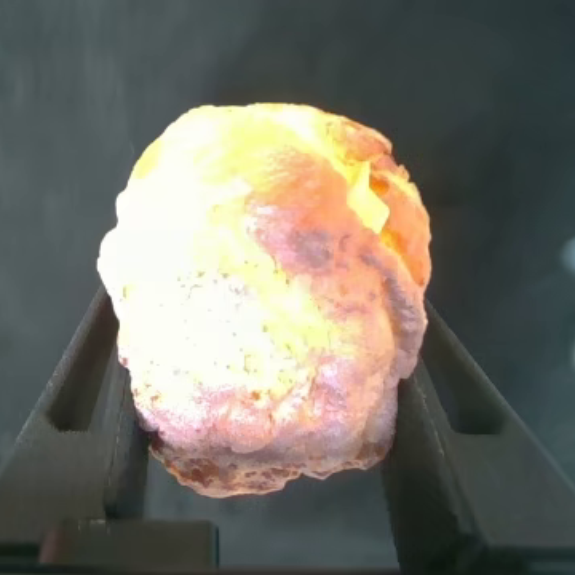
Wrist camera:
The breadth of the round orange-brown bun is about 5.0cm.
